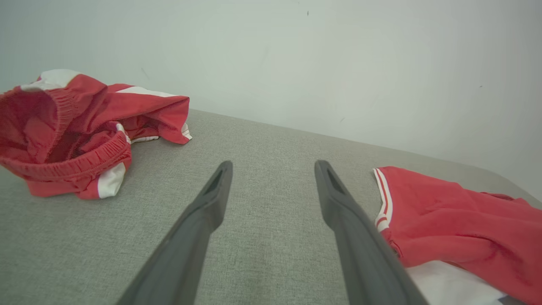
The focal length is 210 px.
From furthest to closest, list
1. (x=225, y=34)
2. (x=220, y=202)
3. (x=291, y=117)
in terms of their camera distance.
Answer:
(x=291, y=117), (x=225, y=34), (x=220, y=202)

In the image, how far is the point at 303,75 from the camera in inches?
21.89

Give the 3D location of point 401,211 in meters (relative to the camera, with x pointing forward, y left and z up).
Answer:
(0.268, -0.175, -0.066)

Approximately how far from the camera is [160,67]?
21.16 inches

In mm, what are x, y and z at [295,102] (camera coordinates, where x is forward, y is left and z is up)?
(593, -73, 175)

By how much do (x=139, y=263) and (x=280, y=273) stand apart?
0.396ft

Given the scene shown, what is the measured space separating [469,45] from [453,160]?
37.3 centimetres

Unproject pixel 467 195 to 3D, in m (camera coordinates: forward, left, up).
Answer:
(0.265, -0.269, -0.044)

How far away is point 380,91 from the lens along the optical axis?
581 millimetres

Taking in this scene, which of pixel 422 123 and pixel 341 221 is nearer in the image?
pixel 341 221

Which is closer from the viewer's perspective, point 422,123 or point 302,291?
point 302,291

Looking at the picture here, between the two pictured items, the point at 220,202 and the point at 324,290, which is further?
the point at 324,290

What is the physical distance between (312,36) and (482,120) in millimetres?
623

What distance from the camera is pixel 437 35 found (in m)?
0.509

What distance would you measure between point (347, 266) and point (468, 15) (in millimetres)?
766

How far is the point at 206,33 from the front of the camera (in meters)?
0.502

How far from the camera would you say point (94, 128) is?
219 mm

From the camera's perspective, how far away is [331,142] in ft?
1.417

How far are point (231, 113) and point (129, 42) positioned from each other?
31.2 cm

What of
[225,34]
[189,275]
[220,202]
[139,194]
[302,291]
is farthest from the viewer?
[225,34]

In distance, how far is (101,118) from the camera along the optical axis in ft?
0.732

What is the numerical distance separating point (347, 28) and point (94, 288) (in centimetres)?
65.0

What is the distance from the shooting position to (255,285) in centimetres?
17.0
